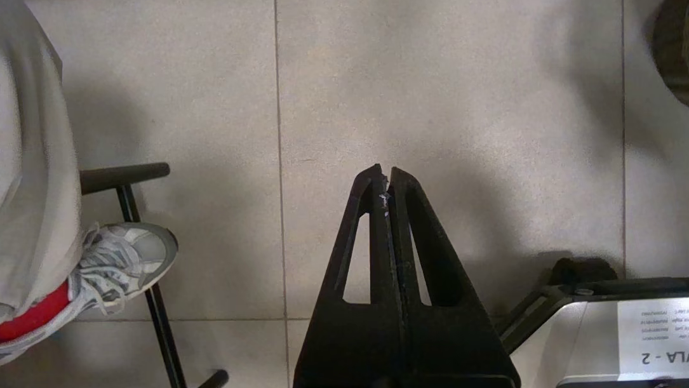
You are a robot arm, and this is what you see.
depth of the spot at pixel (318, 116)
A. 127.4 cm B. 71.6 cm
B
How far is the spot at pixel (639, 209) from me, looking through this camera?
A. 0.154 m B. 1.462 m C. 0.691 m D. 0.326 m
C
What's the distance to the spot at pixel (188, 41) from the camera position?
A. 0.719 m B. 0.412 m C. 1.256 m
A
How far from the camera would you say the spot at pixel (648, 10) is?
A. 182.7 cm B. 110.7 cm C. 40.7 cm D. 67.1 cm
D
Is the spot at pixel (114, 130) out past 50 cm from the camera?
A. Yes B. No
A
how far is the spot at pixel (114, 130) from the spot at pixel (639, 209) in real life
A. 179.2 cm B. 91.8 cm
B
